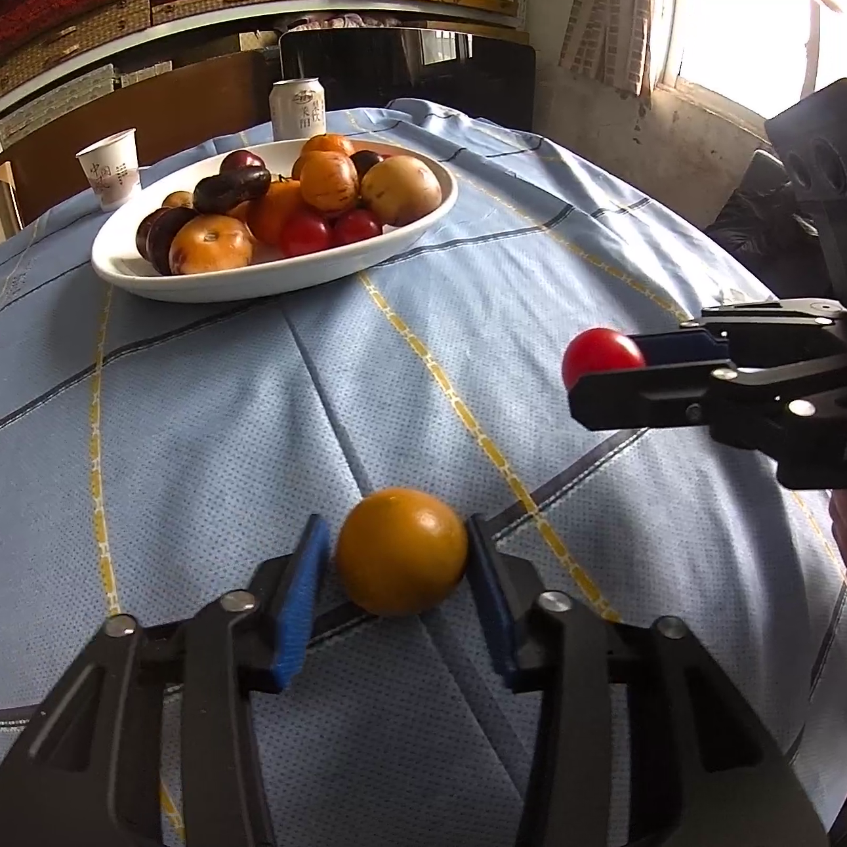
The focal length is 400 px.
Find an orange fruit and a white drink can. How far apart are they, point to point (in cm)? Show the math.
Orange fruit: at (401, 540), depth ≈ 9.8 cm
White drink can: at (296, 102), depth ≈ 33.8 cm
Gap in the image plane ≈ 41.2 cm
Depth gap = 33.8 - 9.8 = 24.0 cm
Distance = √(gap in the image plane² + depth gap²) = √(41.2² + 24.0²) = 47.7 cm
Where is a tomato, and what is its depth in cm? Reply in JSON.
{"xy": [598, 350], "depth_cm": 11.5}
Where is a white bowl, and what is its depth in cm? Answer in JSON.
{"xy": [227, 283], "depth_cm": 16.3}
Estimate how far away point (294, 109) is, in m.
0.346
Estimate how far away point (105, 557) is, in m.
0.120
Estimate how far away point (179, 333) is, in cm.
18.8
